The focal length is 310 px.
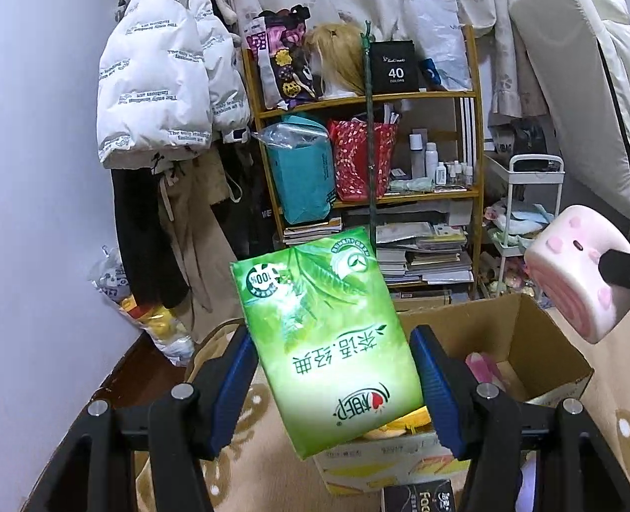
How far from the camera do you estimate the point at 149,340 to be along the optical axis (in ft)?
3.601

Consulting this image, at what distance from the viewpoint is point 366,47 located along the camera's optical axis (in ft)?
2.383

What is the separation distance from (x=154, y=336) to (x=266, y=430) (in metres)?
0.838

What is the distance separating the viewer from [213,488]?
0.255 meters

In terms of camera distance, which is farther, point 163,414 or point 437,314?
point 437,314

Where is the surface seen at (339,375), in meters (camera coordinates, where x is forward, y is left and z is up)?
(0.092, -0.007, -0.038)

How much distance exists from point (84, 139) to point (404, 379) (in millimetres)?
1164

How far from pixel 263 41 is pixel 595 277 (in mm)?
913

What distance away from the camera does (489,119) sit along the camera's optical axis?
0.965m

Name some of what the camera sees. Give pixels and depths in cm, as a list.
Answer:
- green tissue pack (326, 339): 9.6 cm
- open cardboard box (554, 345): 22.5 cm
- black tissue pack (417, 508): 18.6 cm
- wooden shelf (430, 95): 75.8 cm
- white cart (534, 205): 87.4 cm

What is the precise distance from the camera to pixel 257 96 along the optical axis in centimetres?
82.9

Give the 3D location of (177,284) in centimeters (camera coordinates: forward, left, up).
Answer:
(91.7, 44.4, -9.3)

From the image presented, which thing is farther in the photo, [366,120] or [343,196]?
[343,196]

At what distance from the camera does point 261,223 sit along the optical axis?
1104 millimetres

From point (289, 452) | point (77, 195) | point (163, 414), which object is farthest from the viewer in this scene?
point (77, 195)

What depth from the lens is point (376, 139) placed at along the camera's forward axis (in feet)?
2.762

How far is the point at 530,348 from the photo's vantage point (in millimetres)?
273

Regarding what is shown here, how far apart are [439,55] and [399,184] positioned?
1.451 feet
